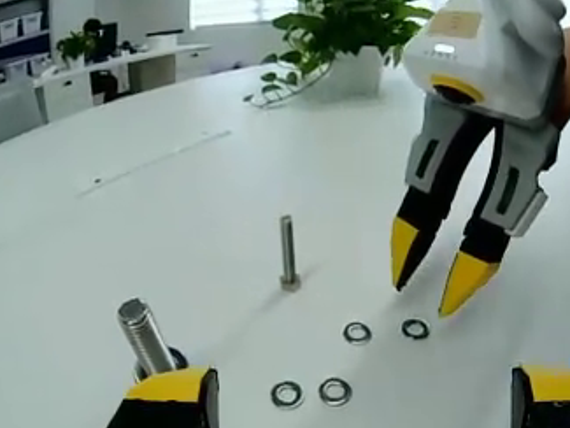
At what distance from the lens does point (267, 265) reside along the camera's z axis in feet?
1.041

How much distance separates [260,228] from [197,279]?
0.091m

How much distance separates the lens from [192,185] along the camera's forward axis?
1.545ft

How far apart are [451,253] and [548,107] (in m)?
0.189

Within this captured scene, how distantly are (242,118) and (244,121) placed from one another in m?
0.033

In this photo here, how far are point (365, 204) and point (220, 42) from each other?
3987 mm

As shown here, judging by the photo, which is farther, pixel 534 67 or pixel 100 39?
pixel 100 39

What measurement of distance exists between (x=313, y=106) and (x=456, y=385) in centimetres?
71.6

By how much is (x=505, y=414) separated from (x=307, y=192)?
1.062 ft

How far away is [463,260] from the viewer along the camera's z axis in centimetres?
19.7

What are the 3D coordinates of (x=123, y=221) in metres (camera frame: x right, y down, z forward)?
(-0.186, 0.009, 0.398)

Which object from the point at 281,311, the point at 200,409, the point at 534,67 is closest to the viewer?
the point at 200,409

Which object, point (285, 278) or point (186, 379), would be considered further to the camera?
point (285, 278)

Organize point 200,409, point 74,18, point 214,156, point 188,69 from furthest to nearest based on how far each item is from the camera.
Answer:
point 74,18, point 188,69, point 214,156, point 200,409

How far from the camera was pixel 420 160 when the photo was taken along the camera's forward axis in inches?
8.84

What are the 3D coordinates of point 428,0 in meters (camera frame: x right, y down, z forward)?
(0.987, -1.579, 2.250)

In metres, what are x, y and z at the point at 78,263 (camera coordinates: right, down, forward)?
(-0.210, 0.049, 0.330)

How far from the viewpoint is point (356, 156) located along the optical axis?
53.3cm

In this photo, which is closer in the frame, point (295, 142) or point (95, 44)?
point (295, 142)

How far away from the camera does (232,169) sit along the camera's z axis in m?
0.509

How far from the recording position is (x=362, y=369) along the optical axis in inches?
8.52

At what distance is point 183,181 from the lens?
48.4 cm

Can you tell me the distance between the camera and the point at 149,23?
4.610 meters
